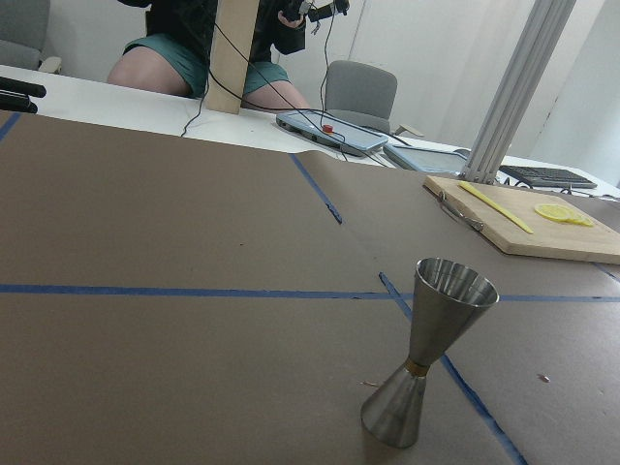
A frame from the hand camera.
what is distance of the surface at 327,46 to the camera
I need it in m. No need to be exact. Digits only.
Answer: 2.61
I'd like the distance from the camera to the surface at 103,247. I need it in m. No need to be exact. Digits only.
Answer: 0.40
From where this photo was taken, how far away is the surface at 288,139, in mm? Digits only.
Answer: 1231
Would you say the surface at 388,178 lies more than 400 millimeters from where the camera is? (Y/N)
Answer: Y
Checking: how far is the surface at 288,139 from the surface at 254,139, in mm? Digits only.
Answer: 120
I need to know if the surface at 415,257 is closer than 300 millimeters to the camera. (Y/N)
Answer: N
